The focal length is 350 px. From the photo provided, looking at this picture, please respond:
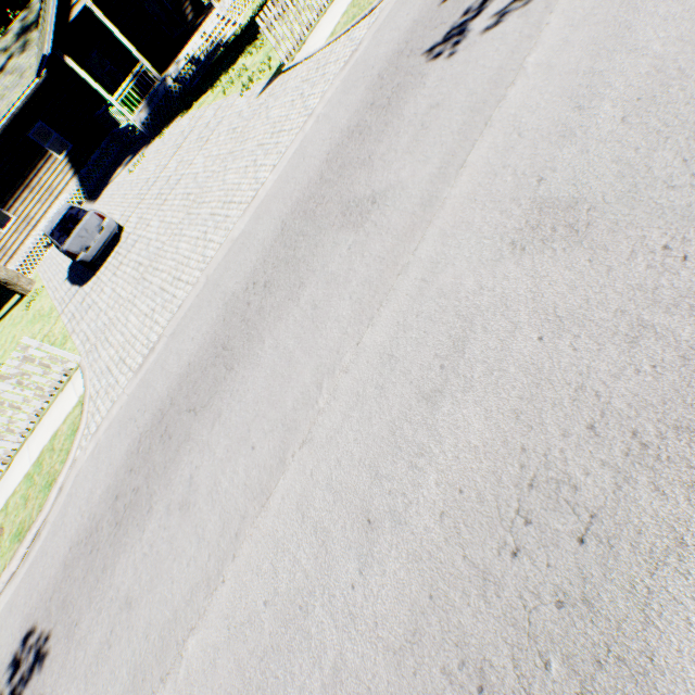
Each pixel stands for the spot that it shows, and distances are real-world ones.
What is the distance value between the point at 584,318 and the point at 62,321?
14838 mm

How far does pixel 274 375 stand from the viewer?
4.66 meters

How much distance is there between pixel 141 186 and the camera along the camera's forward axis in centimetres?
1438

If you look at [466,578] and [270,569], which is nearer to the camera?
[466,578]

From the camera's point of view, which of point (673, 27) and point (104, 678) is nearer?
point (673, 27)

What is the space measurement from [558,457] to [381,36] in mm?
9107

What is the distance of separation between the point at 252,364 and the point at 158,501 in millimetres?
2290

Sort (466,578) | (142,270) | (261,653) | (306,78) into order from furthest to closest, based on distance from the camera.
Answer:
(142,270) > (306,78) > (261,653) > (466,578)

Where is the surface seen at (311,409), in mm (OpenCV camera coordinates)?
(-424, 727, 4047)

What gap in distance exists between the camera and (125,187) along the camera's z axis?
1620 cm

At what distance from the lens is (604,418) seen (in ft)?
8.23

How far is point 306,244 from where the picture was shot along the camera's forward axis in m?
5.61

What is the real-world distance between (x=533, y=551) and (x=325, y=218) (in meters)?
5.05

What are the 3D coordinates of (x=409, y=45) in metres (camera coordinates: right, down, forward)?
(1.19, -5.79, 6.65)

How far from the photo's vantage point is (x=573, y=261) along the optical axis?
3.12m

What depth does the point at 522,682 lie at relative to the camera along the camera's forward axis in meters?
2.16

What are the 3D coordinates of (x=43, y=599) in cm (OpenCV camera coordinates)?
(-469, 390, 537)

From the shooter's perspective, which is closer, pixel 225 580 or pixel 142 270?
pixel 225 580

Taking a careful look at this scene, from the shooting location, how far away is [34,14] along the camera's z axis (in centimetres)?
1953

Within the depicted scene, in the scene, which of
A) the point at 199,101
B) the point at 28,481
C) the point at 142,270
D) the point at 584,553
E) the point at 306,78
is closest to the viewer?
the point at 584,553

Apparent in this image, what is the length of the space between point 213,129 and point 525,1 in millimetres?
10228

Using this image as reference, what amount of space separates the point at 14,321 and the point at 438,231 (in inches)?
839

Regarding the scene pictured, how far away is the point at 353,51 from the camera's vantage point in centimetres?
802
